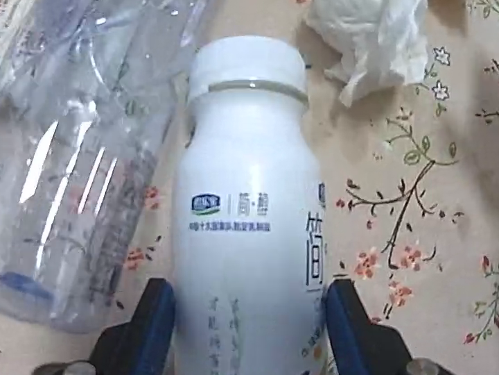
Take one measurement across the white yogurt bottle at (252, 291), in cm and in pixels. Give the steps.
True span ~ 4.2 cm
Edges: (175, 294), (325, 290)
Span in the image = sqrt((325 - 175)**2 + (294 - 290)**2) = 150 px
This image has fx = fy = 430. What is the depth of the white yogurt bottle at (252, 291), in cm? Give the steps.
Distance from the camera = focal length * true span / span in the image = 430 * 4.2 / 150 = 12.0 cm
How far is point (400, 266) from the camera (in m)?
0.162
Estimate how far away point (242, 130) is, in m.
0.119
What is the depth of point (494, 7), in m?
0.186
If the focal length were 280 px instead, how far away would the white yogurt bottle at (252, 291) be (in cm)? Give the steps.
Distance from the camera = focal length * true span / span in the image = 280 * 4.2 / 150 = 7.8 cm
